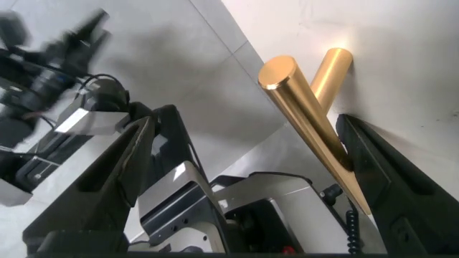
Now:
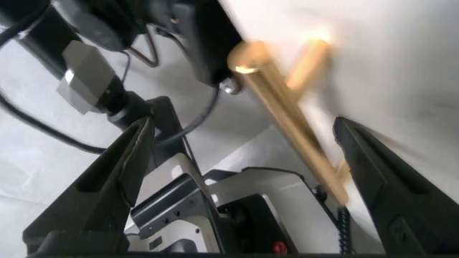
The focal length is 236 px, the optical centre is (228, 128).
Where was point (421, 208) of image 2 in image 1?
on the gripper
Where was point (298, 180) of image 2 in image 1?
[306, 184]
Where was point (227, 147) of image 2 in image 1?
[235, 153]
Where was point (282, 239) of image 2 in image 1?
[290, 243]
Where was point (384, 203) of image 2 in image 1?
on the gripper
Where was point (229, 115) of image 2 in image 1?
[237, 119]
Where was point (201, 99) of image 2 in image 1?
[209, 104]
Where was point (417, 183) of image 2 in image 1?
on the gripper
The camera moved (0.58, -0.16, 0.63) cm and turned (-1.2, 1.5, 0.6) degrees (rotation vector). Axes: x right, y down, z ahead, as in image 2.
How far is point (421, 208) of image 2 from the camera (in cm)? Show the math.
Match in image 1: it moves with the camera, so can't triangulate
Depth by eye ≈ 6.9 cm
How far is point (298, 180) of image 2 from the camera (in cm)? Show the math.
Match in image 1: (306, 184)
Lens distortion: small
With the camera's turn undone = (306, 184) rotated by (1.2, -1.5, -0.6) degrees = (299, 178)
Parallax in y = 178 − 180 = -2 px, too small to triangulate
Depth by eye ≈ 52.6 cm
